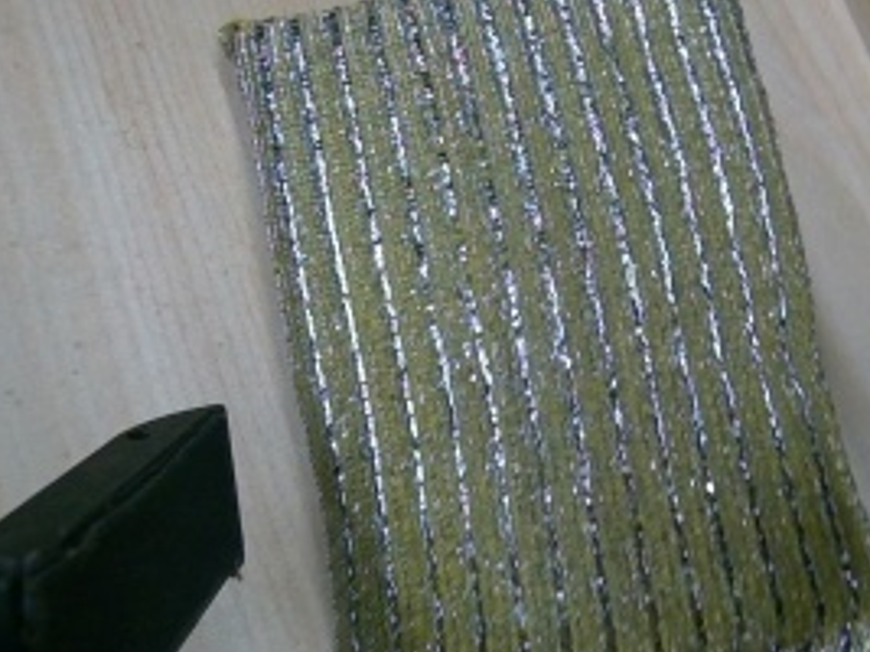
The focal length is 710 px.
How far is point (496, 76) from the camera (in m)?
0.134
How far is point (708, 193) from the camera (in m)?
0.132
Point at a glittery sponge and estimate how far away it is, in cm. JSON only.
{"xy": [607, 559], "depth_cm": 11.9}
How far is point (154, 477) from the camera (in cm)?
7.0
